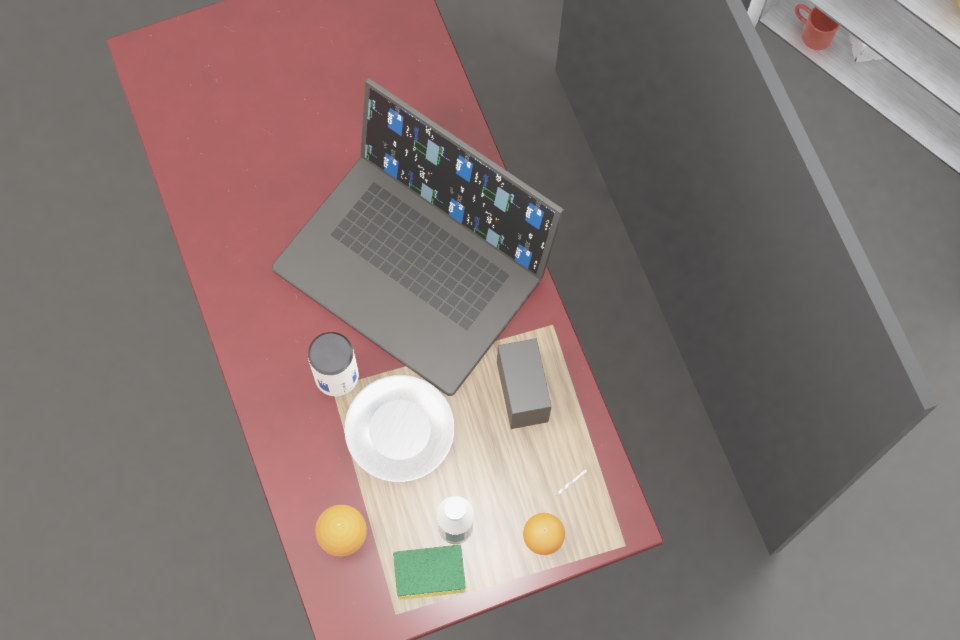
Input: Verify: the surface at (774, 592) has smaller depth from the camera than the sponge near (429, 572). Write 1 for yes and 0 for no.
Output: 0
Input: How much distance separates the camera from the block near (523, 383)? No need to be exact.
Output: ~8 feet
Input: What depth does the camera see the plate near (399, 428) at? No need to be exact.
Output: ~8 feet
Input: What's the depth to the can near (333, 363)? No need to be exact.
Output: ~8 feet
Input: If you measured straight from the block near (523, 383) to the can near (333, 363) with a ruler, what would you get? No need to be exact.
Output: ~1 foot
